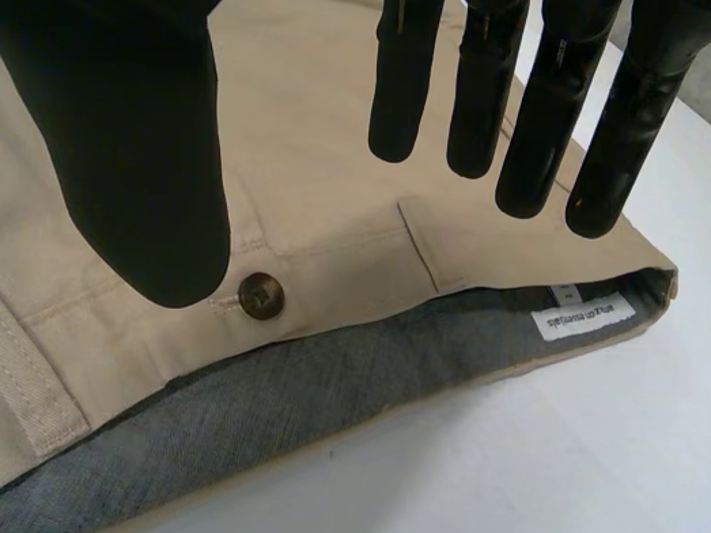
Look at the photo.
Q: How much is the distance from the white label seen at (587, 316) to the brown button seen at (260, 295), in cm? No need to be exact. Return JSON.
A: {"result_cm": 17}
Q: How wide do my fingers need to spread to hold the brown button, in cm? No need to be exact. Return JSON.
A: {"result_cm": 2}
